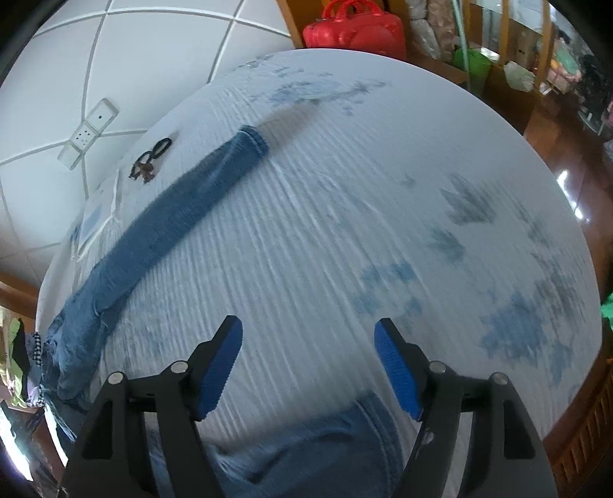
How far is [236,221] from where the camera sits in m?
0.241

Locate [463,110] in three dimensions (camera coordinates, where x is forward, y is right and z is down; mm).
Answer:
(217, 212, -203)

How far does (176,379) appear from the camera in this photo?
0.064 m

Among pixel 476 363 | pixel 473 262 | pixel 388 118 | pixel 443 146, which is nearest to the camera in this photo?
pixel 476 363

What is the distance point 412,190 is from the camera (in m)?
0.199

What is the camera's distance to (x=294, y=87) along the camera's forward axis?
31.9 cm

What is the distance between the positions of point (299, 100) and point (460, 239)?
0.292 meters

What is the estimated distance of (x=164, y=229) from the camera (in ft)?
0.839

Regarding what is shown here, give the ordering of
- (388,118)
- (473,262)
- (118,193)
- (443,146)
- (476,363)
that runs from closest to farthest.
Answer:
(476,363) < (473,262) < (443,146) < (388,118) < (118,193)

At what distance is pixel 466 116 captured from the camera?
8.37 inches

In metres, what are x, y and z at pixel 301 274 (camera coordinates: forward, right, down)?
(0.201, -0.004, 0.011)

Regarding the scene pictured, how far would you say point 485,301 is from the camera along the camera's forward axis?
149mm

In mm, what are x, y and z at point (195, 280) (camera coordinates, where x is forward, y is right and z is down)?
(231, -117, 21)

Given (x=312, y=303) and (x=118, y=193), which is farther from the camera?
(x=118, y=193)

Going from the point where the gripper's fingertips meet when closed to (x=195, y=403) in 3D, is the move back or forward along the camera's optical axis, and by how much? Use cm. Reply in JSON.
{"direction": "back", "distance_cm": 7.0}

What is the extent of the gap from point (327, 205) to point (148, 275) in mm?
240

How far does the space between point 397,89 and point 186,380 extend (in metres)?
0.389

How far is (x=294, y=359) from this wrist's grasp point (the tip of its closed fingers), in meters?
0.065

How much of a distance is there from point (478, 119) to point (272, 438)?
0.425 meters

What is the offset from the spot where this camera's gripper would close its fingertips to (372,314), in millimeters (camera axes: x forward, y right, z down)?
(44, 50, 4)

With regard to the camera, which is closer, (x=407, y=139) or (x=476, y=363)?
(x=476, y=363)

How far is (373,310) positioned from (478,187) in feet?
0.533

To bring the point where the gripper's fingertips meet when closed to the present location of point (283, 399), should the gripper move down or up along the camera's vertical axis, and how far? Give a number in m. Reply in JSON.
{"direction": "down", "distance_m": 0.076}

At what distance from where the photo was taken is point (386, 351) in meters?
0.096

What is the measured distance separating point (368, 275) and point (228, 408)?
0.563 feet

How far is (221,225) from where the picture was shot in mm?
245
